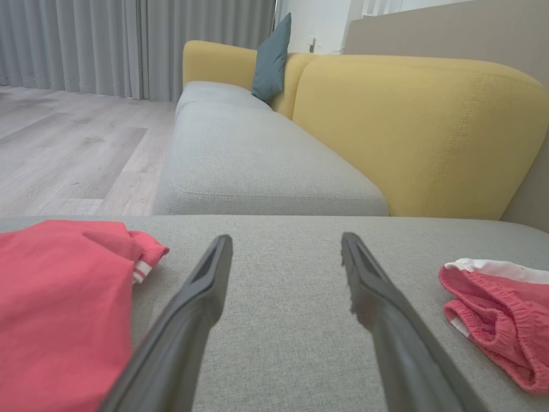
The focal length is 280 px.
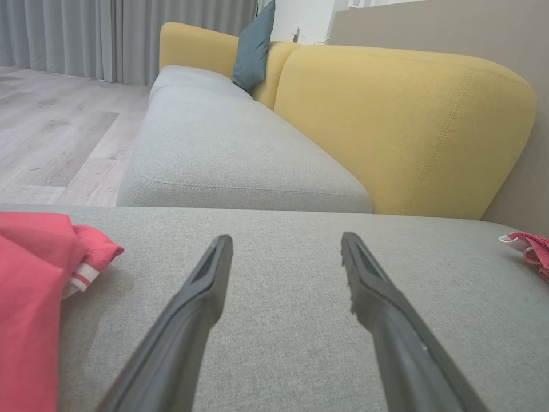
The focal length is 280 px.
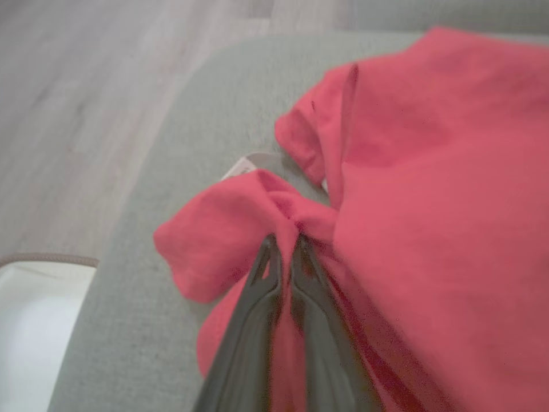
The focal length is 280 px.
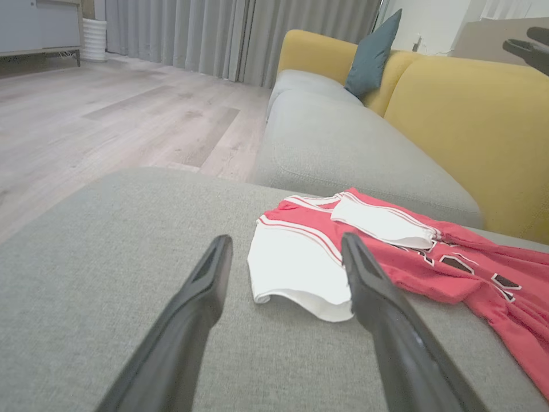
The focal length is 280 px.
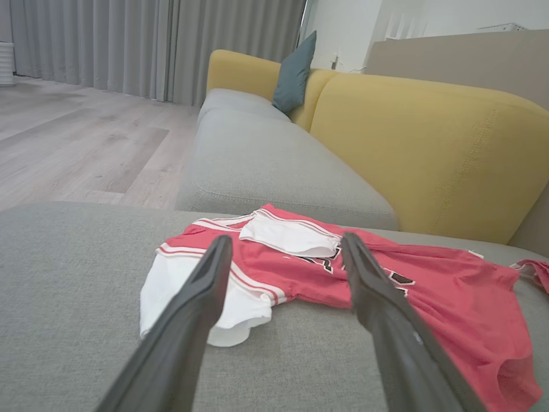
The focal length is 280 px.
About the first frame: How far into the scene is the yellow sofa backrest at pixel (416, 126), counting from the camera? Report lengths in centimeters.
69
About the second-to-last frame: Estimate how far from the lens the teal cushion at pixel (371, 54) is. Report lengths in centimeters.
171
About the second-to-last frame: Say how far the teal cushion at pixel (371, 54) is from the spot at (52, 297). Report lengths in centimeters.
195
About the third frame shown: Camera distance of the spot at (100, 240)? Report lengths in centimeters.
61
